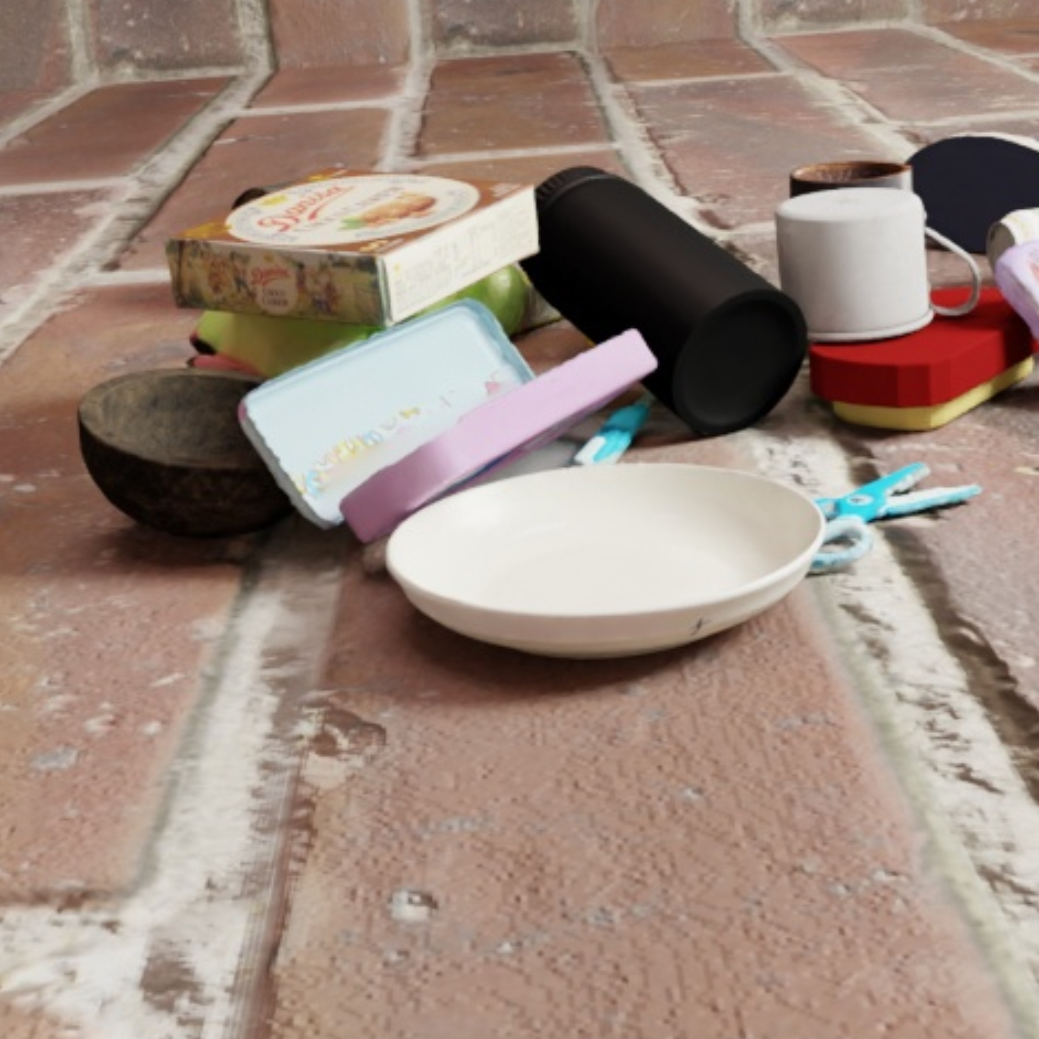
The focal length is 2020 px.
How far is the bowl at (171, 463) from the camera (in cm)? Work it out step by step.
Edge pixels: (83, 463), (266, 464)
Physical span: about 8.8 cm
Apparent span = sqrt((266 - 83)^2 + (464 - 463)^2) = 183 px
Depth = focal length * physical span / apparent span = 2020 * 8.8 / 183 = 97.1 cm
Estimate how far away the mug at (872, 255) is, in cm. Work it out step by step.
Edge pixels: (795, 303), (967, 304)
Physical span: about 9.4 cm
Apparent span = sqrt((967 - 795)^2 + (304 - 303)^2) = 172 px
Depth = focal length * physical span / apparent span = 2020 * 9.4 / 172 = 110.4 cm
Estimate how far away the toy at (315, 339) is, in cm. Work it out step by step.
Edge pixels: (191, 350), (530, 299)
Physical span: about 19.9 cm
Apparent span = sqrt((530 - 191)^2 + (350 - 299)^2) = 343 px
Depth = focal length * physical span / apparent span = 2020 * 19.9 / 343 = 117.2 cm
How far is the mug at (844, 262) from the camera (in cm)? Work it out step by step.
Edge pixels: (853, 161), (853, 341)
Physical span: about 10.9 cm
Apparent span = 341 - 161 = 180 px
Depth = focal length * physical span / apparent span = 2020 * 10.9 / 180 = 122.3 cm
